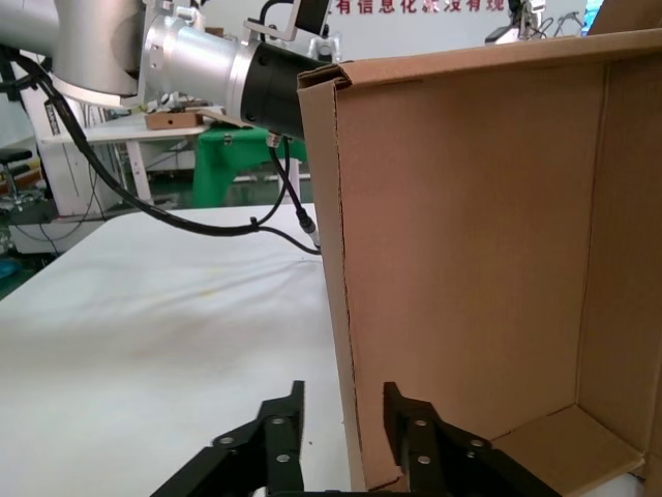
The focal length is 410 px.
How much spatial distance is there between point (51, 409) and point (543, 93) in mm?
407

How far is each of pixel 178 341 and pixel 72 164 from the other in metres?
2.097

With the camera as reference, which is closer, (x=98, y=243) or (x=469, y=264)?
(x=469, y=264)

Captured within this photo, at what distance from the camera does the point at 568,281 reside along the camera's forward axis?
0.246m

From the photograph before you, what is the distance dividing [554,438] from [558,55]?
229 mm

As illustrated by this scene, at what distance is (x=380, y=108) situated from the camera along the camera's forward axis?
0.588 ft

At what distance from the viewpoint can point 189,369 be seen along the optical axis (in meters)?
0.359

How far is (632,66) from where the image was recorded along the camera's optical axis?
0.200 meters

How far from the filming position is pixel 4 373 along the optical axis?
0.361 m

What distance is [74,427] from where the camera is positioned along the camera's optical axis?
0.992ft

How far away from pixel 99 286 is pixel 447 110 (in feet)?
1.590

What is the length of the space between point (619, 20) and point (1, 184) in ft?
12.156

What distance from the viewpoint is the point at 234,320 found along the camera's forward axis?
42.8 cm

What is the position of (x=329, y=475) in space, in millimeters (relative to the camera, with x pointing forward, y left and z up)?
(259, 2, -145)

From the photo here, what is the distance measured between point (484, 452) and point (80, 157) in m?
2.404

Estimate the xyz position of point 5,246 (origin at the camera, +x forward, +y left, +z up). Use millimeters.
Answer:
(2220, 1815, 18)

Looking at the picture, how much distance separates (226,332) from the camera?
0.408 meters

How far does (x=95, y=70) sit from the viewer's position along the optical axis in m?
0.356

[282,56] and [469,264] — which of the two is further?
[282,56]

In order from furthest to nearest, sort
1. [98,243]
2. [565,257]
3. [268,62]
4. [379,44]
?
1. [379,44]
2. [98,243]
3. [268,62]
4. [565,257]

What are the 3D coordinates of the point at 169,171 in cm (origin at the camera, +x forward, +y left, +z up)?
(378.4, 153.6, 73.9)

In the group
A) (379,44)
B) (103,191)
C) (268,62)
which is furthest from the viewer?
(379,44)

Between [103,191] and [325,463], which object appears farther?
[103,191]
